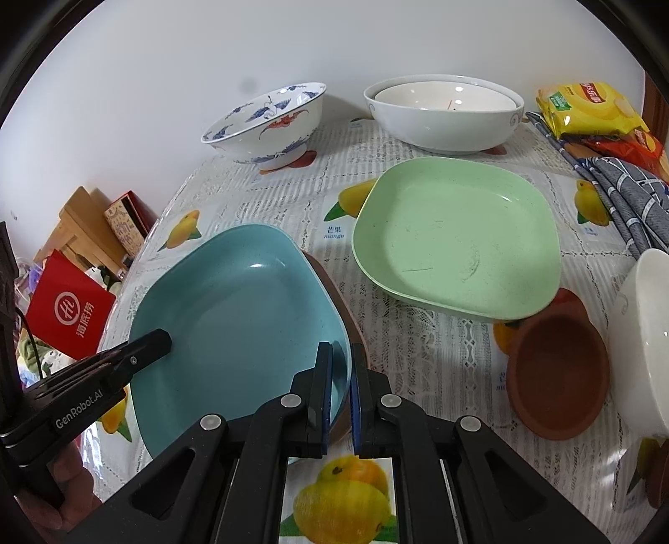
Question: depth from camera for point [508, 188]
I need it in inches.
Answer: I'd estimate 6.8 inches.

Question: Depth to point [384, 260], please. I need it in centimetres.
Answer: Roughly 18.4 centimetres.

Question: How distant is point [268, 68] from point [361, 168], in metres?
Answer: 0.259 metres

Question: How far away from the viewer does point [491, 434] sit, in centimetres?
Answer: Somewhere near 5.6 centimetres.

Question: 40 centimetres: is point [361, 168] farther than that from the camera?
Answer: No.

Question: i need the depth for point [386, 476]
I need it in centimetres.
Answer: Looks like 10.9 centimetres.

